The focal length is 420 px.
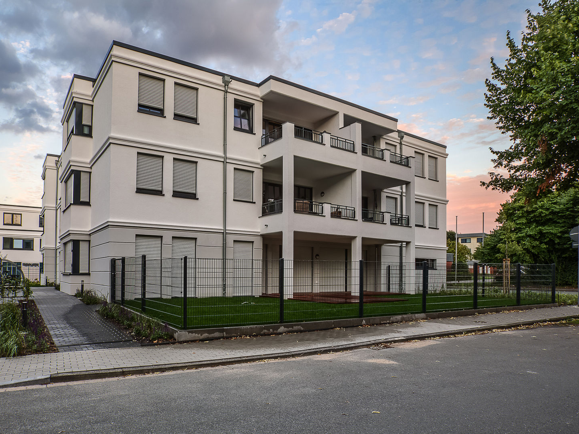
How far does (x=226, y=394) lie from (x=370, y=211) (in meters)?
16.3

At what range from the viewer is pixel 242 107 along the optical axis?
64.1ft

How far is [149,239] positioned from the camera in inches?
658

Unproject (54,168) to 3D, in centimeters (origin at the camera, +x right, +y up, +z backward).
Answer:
(-1736, 358, -3121)

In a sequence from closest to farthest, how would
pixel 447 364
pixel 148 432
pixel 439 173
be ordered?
pixel 148 432 < pixel 447 364 < pixel 439 173

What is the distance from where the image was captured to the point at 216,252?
18.1m

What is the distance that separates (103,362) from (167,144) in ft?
37.9

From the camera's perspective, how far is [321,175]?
69.4 feet

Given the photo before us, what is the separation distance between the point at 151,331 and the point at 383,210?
17944mm

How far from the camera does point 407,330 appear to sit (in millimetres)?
10506

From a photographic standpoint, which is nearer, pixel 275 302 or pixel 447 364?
pixel 447 364

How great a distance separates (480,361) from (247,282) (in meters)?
5.59

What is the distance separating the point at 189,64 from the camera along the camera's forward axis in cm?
1774

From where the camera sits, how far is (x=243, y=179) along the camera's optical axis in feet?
62.7

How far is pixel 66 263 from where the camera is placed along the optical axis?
2089 centimetres

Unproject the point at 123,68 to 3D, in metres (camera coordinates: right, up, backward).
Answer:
(-6.45, 5.78, -16.35)

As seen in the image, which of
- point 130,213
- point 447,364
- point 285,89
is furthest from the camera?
point 285,89

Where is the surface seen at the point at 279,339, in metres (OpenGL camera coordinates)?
(-0.23, -2.72, -9.28)

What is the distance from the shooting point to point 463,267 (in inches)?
551

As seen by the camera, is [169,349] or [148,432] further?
[169,349]

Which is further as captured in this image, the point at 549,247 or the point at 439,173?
the point at 549,247

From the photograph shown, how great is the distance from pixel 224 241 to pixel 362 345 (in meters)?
10.3

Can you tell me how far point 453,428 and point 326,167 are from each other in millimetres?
16295
